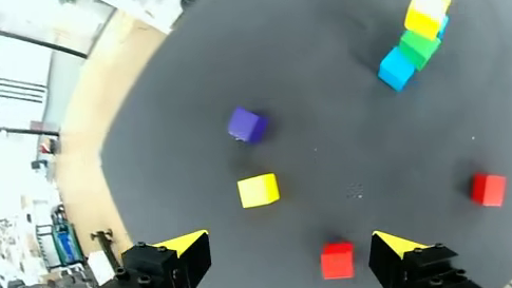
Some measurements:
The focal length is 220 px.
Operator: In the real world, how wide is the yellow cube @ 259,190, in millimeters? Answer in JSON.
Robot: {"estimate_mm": 43}
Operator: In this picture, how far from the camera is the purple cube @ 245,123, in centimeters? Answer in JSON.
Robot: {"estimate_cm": 23.7}
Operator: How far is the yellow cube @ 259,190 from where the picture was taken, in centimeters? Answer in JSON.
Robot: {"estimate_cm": 22.9}
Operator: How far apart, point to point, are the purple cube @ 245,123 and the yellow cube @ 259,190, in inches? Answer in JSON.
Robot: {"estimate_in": 2.9}
